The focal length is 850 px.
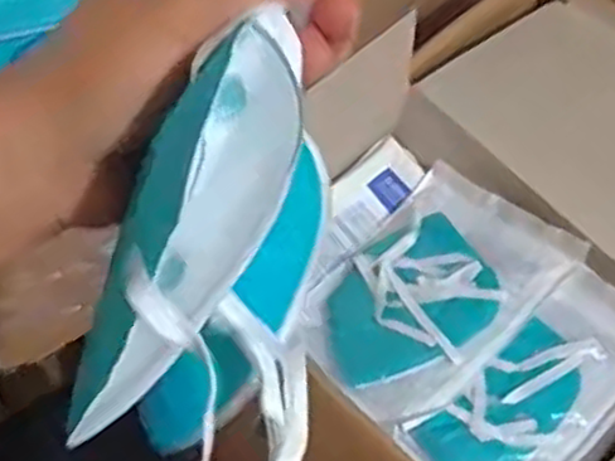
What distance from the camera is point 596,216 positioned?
2.108 ft

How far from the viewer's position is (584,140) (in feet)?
2.176

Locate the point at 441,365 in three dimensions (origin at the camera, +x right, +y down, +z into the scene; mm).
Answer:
(84, 85, 538)

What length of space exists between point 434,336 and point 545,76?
0.248 m

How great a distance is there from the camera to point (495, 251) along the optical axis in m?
0.600

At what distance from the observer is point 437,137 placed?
24.96 inches

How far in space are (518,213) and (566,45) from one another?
16.5 centimetres

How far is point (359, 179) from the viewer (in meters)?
0.641

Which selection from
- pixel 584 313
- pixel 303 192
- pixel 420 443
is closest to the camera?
pixel 303 192

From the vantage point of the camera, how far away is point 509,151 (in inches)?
25.38

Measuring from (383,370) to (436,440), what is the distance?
0.176 feet

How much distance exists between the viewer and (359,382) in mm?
539

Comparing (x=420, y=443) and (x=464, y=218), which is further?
(x=464, y=218)

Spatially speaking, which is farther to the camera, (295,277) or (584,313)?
(584,313)

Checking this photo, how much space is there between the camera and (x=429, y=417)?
0.521m

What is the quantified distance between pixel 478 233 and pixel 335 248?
10.1cm

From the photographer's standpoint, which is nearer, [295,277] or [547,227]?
[295,277]

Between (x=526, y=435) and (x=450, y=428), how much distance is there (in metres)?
0.045

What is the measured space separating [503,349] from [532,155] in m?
0.174

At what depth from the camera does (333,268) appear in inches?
24.01

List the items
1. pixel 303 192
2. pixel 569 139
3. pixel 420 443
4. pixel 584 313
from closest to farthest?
pixel 303 192
pixel 420 443
pixel 584 313
pixel 569 139

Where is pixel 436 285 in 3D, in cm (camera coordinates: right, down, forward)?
(8.7, 3.7, 57.7)

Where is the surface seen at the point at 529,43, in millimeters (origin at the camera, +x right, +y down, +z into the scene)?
(174, -147, 677)
